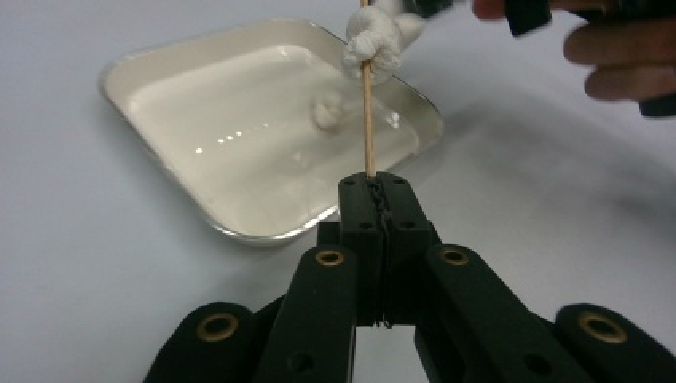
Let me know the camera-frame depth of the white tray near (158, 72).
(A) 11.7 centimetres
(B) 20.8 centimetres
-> B
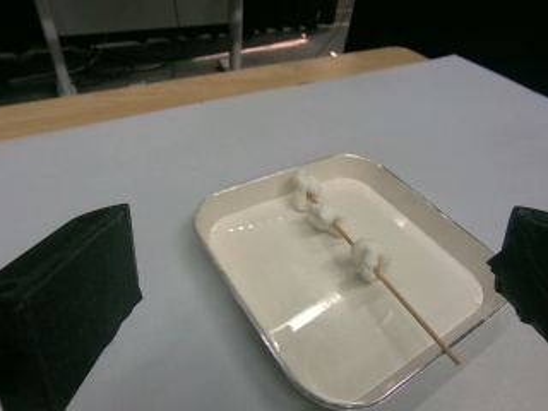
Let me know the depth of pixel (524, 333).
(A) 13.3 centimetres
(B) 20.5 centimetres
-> B
